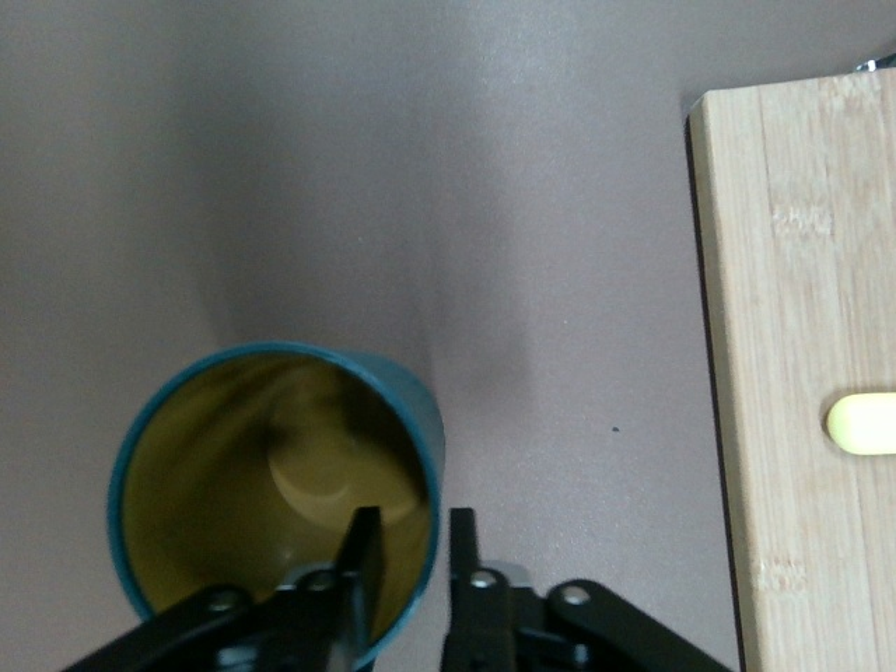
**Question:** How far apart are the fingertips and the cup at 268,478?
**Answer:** roughly 2.9 in

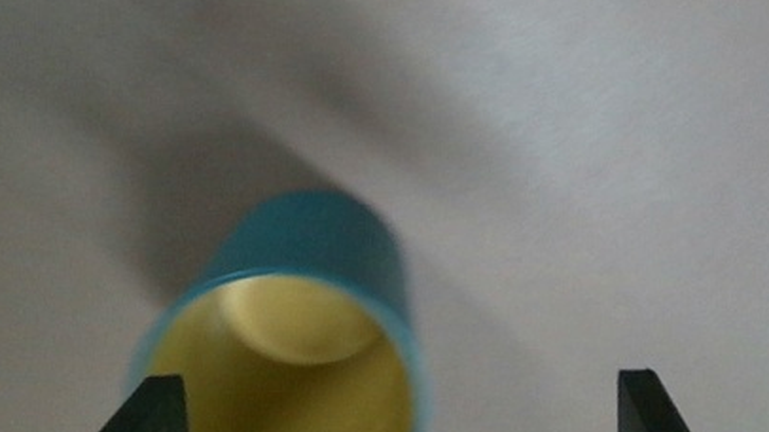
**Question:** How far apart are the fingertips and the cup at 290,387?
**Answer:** roughly 5.2 in

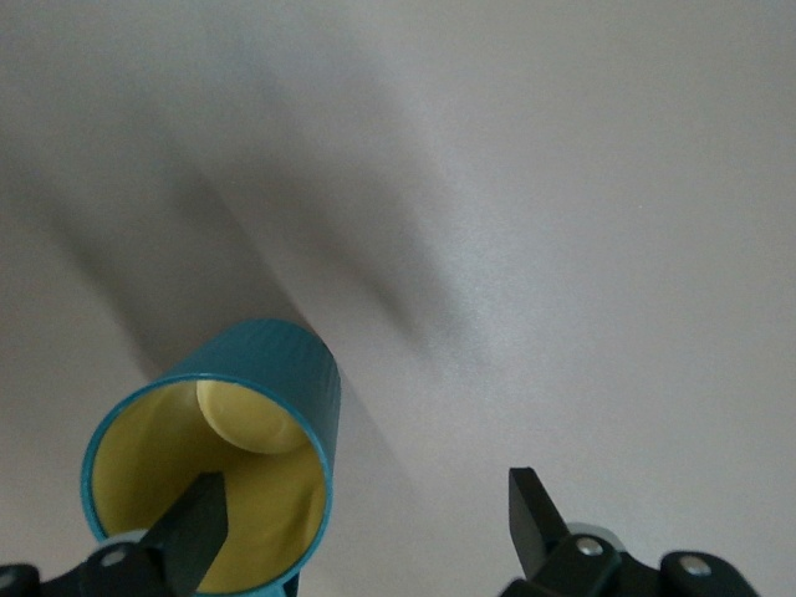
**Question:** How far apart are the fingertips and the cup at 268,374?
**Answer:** roughly 1.9 in

